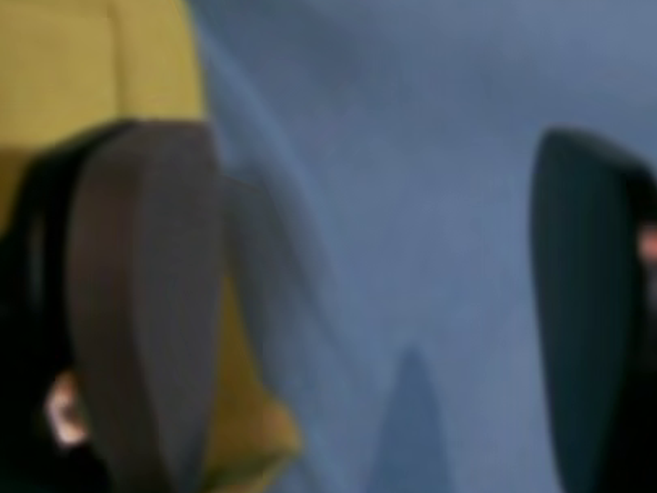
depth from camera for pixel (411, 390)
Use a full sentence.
The camera is separated from pixel (411, 390) by 16.2 centimetres.
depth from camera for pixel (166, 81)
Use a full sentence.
The camera is separated from pixel (166, 81) by 17.3 centimetres.
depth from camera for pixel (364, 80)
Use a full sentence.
The camera is separated from pixel (364, 80) by 16.8 centimetres.
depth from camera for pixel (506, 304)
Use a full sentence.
The camera is separated from pixel (506, 304) by 16.1 centimetres.
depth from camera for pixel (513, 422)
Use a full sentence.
The camera is separated from pixel (513, 422) by 16.0 centimetres.
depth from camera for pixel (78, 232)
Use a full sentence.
The camera is separated from pixel (78, 232) by 8.3 centimetres.
